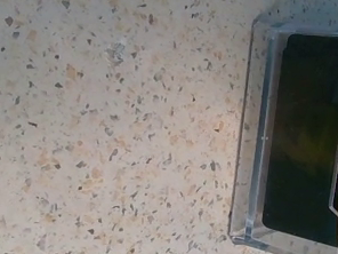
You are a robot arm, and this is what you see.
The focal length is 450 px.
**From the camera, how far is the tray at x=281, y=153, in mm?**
Maybe 211mm.

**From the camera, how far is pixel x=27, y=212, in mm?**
Maybe 147mm.

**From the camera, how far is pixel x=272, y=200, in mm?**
Maybe 216mm.

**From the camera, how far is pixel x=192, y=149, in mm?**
Maybe 191mm.

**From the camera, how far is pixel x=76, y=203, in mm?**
Maybe 159mm.

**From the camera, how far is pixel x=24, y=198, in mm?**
Maybe 146mm.

